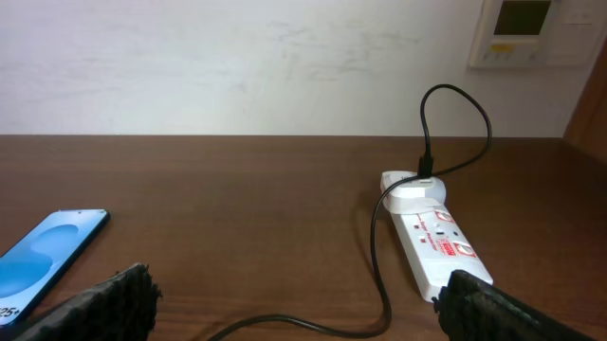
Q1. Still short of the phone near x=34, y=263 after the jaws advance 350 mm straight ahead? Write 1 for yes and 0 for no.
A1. 0

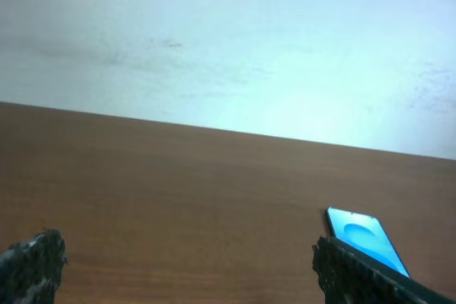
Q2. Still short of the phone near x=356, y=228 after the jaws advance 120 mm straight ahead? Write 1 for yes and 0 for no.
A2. 1

